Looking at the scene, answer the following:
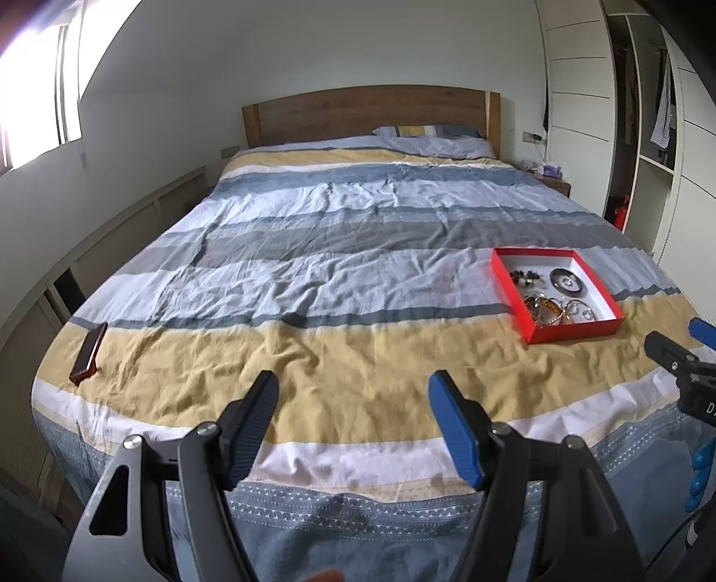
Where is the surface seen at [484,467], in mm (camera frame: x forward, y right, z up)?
(61, 37, -47)

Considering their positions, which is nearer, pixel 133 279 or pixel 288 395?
pixel 288 395

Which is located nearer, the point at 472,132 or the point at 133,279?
the point at 133,279

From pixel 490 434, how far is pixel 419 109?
2.022 meters

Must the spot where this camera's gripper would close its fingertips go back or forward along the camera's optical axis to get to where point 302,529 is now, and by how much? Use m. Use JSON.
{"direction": "forward", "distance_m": 0.030}

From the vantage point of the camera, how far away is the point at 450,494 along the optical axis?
0.186 metres

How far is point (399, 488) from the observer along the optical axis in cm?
19.9

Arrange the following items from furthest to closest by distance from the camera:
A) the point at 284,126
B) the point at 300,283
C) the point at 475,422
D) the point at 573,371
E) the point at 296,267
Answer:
the point at 284,126 → the point at 296,267 → the point at 300,283 → the point at 573,371 → the point at 475,422

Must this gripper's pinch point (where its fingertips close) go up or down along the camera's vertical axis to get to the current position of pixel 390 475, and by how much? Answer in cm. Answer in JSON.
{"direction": "down", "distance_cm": 12.2}

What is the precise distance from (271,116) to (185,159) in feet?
2.350

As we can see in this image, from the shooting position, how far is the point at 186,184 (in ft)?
5.383

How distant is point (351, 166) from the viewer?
4.140 ft

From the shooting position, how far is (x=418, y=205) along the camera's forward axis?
2.479 ft

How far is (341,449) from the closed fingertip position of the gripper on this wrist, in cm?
16.1

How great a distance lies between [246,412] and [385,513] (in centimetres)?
19.3

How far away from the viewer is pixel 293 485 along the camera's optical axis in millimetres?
219

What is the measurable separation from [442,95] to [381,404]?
2.008 metres

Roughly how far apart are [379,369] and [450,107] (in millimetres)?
1954

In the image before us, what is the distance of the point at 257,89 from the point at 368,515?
225.0cm

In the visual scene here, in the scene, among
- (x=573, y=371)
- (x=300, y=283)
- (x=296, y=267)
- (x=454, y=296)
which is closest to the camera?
(x=573, y=371)

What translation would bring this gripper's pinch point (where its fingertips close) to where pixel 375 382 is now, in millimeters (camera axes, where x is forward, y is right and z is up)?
(171, 24, -56)

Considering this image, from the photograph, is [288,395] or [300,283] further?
[300,283]

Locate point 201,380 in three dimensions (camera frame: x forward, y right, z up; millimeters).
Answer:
(317, -205, -106)

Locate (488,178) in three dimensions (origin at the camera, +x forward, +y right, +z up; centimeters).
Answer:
(102.2, 59.3, 54.3)

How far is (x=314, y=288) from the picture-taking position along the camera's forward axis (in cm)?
45.9

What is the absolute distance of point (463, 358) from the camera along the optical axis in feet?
1.048

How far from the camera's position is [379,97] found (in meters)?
1.484
